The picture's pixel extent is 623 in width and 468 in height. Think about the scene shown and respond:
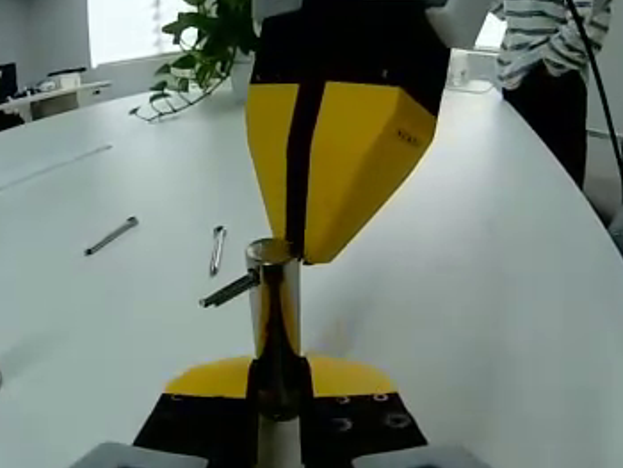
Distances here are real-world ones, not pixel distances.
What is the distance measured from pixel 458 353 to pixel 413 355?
19mm

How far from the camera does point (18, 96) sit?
251.3cm

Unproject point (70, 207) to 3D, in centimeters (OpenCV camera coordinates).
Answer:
(-20.5, -1.9, 27.4)

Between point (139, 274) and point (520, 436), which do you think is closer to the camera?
point (520, 436)

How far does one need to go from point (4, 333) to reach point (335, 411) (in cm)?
16.2

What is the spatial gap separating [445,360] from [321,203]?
0.302ft

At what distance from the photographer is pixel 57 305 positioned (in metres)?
0.159

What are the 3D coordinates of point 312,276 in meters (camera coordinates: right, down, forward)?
(0.001, 0.022, 0.194)

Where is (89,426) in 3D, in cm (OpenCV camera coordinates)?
(-7.5, 7.0, 10.3)

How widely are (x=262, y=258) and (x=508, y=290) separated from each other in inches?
5.72

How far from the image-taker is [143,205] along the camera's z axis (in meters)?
0.276

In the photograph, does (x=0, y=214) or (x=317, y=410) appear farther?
(x=0, y=214)

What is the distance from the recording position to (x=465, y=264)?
0.200 m

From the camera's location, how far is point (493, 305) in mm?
167

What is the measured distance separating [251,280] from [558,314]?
153 millimetres

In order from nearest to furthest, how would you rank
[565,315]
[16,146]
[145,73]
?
[565,315], [16,146], [145,73]

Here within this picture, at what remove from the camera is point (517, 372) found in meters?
0.127

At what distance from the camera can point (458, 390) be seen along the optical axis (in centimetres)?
12.4

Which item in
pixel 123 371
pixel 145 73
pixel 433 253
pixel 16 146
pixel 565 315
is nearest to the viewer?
pixel 123 371

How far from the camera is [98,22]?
10.133 feet

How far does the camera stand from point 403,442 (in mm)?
70

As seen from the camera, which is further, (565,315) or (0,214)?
(0,214)

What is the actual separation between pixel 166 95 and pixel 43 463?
616 millimetres
